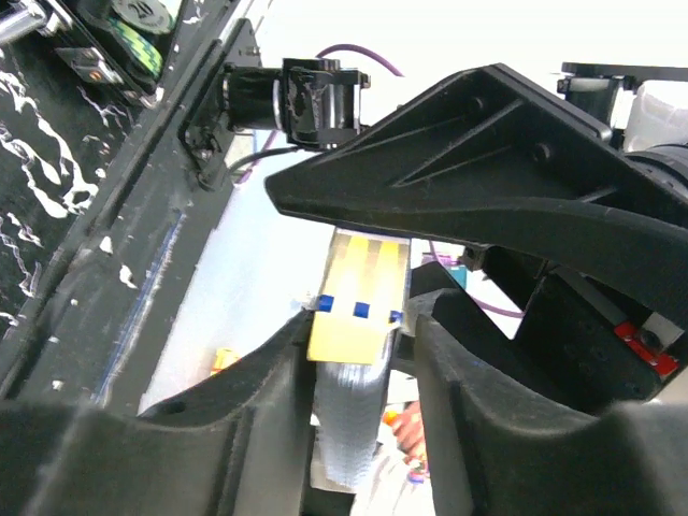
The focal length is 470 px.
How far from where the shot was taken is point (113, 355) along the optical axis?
0.355m

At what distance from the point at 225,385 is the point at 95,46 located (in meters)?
0.251

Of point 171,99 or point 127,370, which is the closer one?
point 127,370

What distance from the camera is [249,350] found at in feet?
2.060

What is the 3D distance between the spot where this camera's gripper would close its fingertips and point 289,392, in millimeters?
53

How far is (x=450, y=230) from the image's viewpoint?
0.410 feet

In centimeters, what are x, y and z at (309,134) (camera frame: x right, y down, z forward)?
(-3.3, -11.8, 44.9)

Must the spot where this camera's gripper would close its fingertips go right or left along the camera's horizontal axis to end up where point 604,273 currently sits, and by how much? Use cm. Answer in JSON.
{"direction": "right", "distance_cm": 5.9}

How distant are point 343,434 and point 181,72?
1.269 feet

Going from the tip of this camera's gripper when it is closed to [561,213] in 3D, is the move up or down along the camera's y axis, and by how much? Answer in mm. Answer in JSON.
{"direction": "up", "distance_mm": 30}

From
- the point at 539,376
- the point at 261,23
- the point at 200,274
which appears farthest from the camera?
the point at 261,23

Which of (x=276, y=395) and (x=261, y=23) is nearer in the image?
(x=276, y=395)

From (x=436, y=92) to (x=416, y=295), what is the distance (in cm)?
8.5

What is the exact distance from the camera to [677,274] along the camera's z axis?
10.0 centimetres

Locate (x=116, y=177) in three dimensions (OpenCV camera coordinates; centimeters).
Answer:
(-16.3, -5.8, 34.4)

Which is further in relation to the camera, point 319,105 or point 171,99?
point 319,105

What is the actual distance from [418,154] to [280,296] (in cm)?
61.5

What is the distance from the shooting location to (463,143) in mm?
135

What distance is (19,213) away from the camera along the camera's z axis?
266 mm

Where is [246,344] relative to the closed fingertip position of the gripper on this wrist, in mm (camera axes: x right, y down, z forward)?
(-132, 94, 465)

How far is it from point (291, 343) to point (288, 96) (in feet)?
1.254

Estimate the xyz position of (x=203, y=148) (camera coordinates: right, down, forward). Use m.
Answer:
(-0.131, -0.103, 0.446)

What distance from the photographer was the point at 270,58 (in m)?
0.613

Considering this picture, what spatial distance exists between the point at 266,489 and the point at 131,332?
330 mm

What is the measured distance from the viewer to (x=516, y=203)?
0.116 meters

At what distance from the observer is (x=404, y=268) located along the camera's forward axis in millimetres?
123

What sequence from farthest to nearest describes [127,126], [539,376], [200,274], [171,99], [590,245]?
[200,274] > [171,99] > [127,126] > [539,376] > [590,245]
